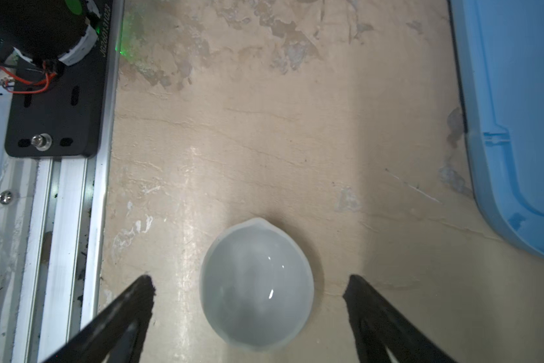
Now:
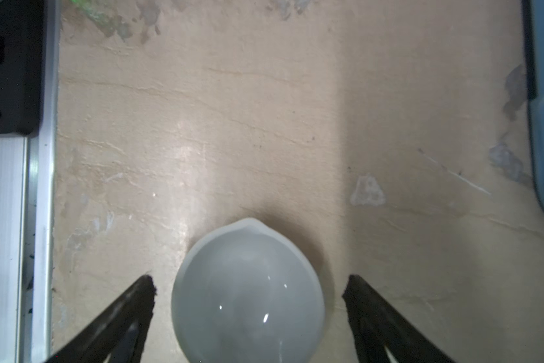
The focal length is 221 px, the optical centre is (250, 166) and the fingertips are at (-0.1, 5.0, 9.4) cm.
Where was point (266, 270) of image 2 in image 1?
[270, 258]
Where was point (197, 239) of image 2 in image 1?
[216, 236]
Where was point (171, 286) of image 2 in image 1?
[197, 274]
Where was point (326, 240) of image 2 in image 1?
[316, 239]
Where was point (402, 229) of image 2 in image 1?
[375, 230]
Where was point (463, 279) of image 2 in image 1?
[423, 271]
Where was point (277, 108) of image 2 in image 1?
[278, 138]
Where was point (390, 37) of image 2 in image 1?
[361, 87]
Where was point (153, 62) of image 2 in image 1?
[185, 104]
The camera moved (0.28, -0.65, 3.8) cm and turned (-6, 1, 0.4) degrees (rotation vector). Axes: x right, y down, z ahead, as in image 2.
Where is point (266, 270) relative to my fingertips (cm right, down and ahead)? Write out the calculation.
In image 1: (270, 258)
Lens distortion: small
With the camera's turn undone = (270, 258) rotated by (6, -1, -0.4) degrees = (266, 232)
Shift in y = 232 - 270 = -38 px
Pixels from centre = 232 - 166 = 66 px
Depth = (focal length · move down - pixels from centre · move ahead) / shift = (221 · (-0.65) - 66 · 3.8) / (-38) = (-143.65 - 250.8) / (-38) = -394.45 / (-38) = 10.4 cm
Right of the camera ≈ 0.8 cm
Down from the camera ≈ 4.6 cm
Offset = (right, down, depth) - fingertips = (0.8, 4.6, 10.4) - (-0.1, 5.0, 9.4) = (0.9, -0.4, 1.0) cm
Would the fingertips close on that exact spot? maybe
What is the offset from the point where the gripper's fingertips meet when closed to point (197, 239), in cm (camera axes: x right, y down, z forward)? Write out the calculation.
In image 1: (216, 236)
Lens distortion: small, but non-square pixels can throw off triangulation
Depth by eye ≈ 12.0 cm
Right of the camera ≈ -2.9 cm
Down from the camera ≈ 3.8 cm
Offset = (right, down, depth) - fingertips = (-2.9, 3.8, 12.0) - (-0.1, 5.0, 9.4) = (-2.8, -1.2, 2.6) cm
Would the fingertips close on that exact spot? no
